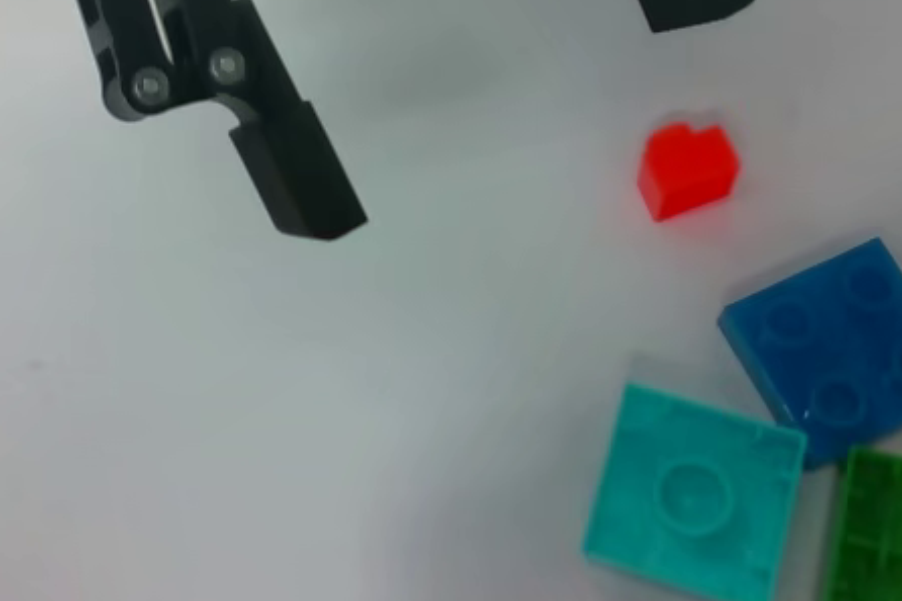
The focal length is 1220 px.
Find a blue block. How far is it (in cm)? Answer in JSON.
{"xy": [848, 361], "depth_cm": 21.8}
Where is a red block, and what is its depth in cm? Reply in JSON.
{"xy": [690, 164], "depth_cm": 22.9}
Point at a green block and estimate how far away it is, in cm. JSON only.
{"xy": [888, 502], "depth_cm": 20.6}
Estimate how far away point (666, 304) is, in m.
0.24
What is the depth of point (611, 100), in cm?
25.3
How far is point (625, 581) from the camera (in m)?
0.22
